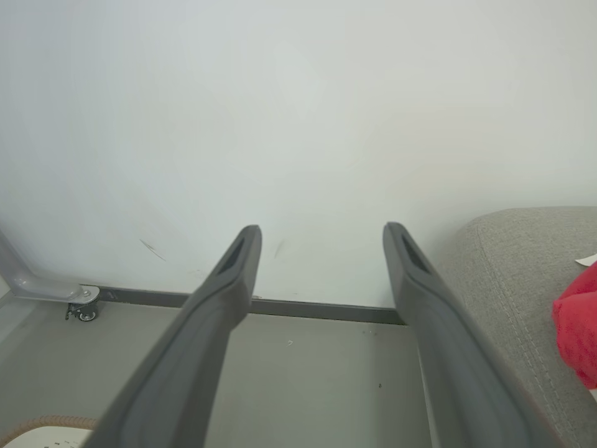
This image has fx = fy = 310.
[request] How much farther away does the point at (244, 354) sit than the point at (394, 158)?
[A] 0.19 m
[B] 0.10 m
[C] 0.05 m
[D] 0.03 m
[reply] [A]
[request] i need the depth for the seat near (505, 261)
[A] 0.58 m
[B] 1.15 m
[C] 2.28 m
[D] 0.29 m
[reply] [D]
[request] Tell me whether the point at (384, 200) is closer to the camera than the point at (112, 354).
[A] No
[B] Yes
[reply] [B]
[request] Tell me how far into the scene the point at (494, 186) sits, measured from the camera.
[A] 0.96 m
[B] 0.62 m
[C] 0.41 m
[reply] [C]
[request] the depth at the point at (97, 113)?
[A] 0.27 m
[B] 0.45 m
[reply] [B]
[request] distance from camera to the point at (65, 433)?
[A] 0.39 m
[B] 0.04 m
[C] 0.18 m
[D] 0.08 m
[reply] [A]
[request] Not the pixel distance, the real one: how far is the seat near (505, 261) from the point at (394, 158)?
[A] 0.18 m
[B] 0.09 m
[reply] [A]
